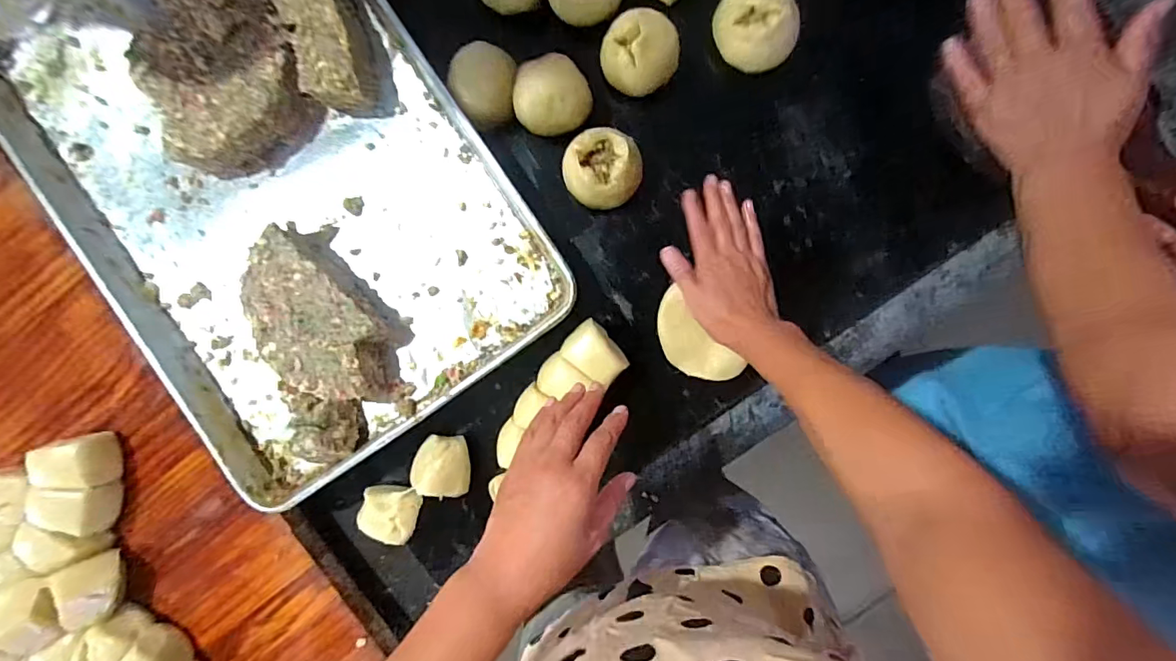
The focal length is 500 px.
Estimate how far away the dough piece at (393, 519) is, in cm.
51.3
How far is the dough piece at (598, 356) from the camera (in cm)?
51.0
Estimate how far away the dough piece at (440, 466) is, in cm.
50.8
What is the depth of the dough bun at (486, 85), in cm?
50.4
